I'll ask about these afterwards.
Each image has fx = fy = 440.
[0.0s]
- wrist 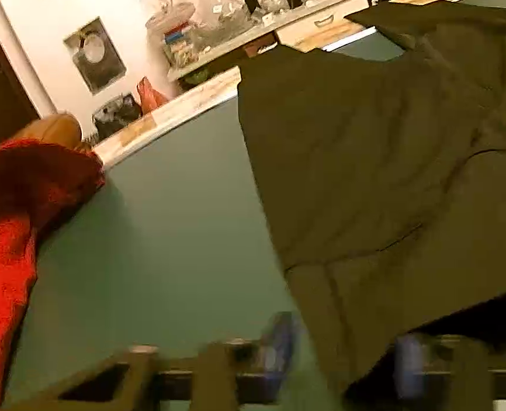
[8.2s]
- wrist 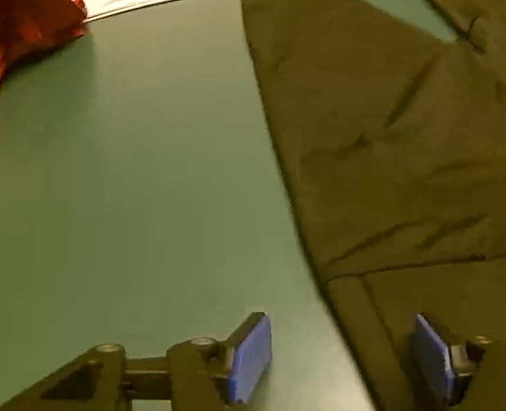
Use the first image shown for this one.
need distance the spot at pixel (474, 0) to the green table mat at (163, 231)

52 cm

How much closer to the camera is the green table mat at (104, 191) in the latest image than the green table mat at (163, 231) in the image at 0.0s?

9 cm

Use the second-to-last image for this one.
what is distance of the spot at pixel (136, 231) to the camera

39 cm

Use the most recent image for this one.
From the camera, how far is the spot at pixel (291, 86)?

32 cm

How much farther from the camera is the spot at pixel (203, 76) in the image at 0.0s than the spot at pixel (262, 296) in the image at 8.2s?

201 cm

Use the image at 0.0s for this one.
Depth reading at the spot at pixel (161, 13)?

217 cm

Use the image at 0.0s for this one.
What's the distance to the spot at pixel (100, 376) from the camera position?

9 cm

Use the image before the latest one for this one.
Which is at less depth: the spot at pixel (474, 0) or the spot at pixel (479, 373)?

The spot at pixel (479, 373)

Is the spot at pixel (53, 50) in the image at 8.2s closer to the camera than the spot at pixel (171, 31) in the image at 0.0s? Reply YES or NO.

YES

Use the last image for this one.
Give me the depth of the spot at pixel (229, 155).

28 cm

